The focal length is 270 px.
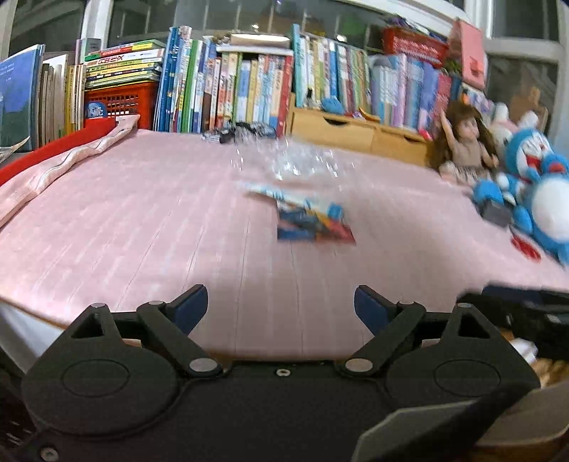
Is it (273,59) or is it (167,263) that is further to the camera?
(273,59)

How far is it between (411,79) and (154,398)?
856 mm

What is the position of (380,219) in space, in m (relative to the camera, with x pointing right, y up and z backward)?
(0.130, 0.007, -0.336)

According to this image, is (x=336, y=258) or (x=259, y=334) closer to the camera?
(x=259, y=334)

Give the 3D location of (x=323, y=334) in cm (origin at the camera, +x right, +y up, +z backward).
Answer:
(2.8, -7.7, -17.3)

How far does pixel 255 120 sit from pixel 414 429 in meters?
0.742

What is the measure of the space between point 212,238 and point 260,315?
101mm

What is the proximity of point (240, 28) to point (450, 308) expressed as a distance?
1014 millimetres

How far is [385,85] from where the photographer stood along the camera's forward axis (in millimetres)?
633

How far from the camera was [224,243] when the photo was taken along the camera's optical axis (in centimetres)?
24.5

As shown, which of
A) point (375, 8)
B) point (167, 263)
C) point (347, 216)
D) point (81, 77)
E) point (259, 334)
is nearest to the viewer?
point (259, 334)

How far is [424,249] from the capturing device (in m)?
0.286

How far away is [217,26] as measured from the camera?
2.464 ft

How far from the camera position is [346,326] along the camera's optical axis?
0.592ft

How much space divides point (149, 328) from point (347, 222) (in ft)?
0.901

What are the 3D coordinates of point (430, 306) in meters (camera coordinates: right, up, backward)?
(0.132, -0.074, -0.203)

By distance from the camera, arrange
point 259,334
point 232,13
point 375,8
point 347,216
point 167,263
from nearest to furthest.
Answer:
point 259,334 → point 167,263 → point 347,216 → point 375,8 → point 232,13

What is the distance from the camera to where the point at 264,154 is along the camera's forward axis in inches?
14.27

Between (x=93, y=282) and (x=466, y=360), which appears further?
(x=93, y=282)

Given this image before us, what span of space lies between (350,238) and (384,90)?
0.571 meters

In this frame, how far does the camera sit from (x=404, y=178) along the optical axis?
20.92 inches

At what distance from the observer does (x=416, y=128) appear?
2.335 ft

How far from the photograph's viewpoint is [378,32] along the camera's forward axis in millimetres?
760
